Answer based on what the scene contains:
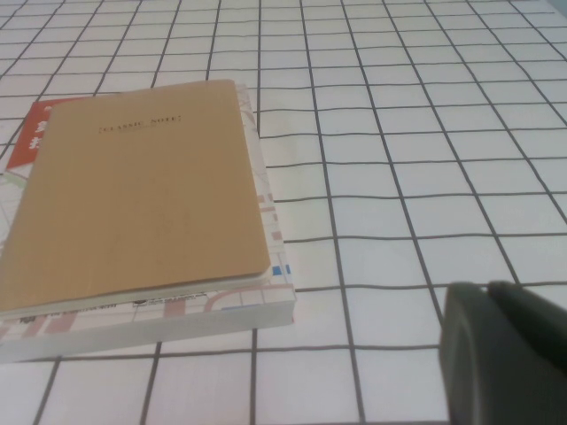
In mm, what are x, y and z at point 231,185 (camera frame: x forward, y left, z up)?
(325, 27, 20)

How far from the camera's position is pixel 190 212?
1.013 feet

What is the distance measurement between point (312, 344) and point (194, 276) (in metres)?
0.068

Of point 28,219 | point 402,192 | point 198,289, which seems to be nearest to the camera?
point 198,289

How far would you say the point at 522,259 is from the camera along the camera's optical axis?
1.014ft

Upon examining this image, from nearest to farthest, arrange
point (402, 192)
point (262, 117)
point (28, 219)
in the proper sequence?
point (28, 219)
point (402, 192)
point (262, 117)

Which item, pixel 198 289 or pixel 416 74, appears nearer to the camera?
pixel 198 289

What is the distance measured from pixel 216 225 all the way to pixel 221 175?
0.147 ft

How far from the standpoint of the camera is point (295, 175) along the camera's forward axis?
0.375 m

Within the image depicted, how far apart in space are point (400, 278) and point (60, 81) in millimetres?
373

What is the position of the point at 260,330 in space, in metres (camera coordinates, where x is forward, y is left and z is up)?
(0.275, 0.008, -0.058)

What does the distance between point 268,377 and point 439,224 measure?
150 mm

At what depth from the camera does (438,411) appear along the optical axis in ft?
0.784

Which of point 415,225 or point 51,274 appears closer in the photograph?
point 51,274

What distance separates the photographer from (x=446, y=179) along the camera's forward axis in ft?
1.209

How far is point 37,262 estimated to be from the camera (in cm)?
28.6

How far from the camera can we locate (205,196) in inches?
12.53

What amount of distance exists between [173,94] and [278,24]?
22.8 centimetres

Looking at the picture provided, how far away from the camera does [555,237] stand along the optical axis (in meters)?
0.322

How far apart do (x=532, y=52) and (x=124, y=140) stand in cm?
39.5

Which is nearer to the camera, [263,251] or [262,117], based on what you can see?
[263,251]

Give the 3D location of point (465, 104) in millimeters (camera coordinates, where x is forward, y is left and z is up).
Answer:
(447, -157, 95)

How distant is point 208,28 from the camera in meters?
0.586
